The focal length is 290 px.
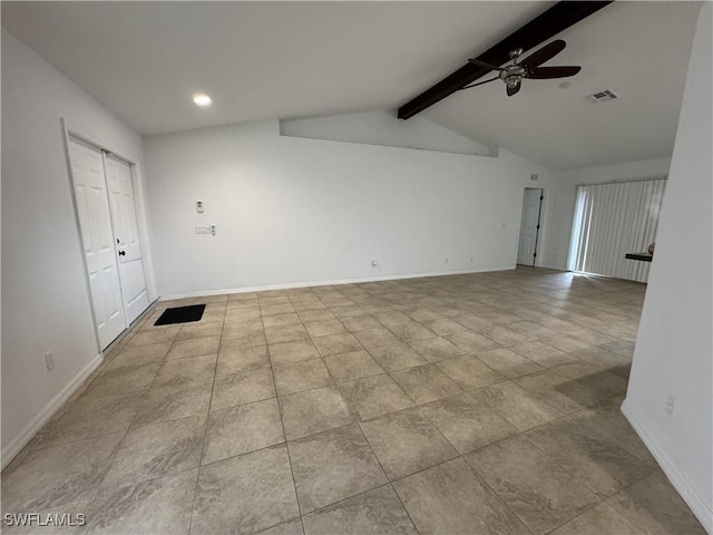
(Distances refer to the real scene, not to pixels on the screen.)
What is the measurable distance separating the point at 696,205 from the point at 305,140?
4.76 m

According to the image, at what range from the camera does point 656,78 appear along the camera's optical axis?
3.40 metres

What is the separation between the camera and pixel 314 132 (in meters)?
5.17

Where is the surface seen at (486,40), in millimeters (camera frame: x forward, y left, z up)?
(3219, -1465, 2560)

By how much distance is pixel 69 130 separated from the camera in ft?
7.73

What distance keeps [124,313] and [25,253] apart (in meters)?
1.79

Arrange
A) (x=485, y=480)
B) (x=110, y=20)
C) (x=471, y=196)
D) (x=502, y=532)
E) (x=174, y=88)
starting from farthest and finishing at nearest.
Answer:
(x=471, y=196), (x=174, y=88), (x=110, y=20), (x=485, y=480), (x=502, y=532)

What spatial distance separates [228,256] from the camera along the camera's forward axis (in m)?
4.79

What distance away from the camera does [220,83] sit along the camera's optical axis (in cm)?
290

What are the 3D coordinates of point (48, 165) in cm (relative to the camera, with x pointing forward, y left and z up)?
(206, 223, 74)

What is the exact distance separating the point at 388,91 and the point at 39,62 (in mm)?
3782

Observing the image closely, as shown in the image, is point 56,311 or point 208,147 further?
point 208,147

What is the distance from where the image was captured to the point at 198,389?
221cm

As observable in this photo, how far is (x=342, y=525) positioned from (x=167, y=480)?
0.92 meters

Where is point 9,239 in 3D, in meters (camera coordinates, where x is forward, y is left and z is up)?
(1.66, 2.02, 0.17)

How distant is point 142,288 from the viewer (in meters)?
4.00

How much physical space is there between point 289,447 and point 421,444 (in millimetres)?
781

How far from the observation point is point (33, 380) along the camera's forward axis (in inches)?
70.7

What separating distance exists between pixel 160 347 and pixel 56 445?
130 cm

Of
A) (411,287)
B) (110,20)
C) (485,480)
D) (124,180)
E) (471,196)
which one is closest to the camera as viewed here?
(485,480)

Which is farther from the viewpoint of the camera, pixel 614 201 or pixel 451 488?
pixel 614 201

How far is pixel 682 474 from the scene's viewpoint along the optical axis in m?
1.39
